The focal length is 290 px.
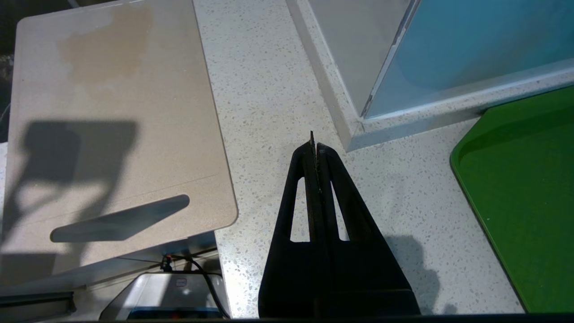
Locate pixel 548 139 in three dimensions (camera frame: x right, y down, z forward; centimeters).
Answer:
(30.8, -2.7, 33.8)

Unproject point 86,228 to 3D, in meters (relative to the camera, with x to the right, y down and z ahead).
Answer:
(-0.214, 0.069, 0.299)

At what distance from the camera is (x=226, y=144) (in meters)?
0.331

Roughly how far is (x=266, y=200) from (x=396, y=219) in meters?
0.140

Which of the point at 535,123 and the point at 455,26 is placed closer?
the point at 455,26

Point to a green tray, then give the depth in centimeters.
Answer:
(524,188), 31.6 centimeters

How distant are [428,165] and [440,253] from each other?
0.096 meters

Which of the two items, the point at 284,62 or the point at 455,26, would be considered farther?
the point at 284,62

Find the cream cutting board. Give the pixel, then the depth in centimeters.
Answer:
[112, 125], 33.1 centimeters

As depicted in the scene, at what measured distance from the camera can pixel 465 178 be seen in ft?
1.051

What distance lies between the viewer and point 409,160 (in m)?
0.331

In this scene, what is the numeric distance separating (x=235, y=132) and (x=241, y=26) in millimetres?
152

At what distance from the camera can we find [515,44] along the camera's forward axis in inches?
10.36

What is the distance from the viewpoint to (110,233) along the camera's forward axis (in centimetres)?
29.8

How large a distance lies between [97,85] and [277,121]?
0.733ft

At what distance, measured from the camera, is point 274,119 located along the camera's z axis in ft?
1.128

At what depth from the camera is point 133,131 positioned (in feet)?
1.082

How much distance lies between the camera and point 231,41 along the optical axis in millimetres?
373
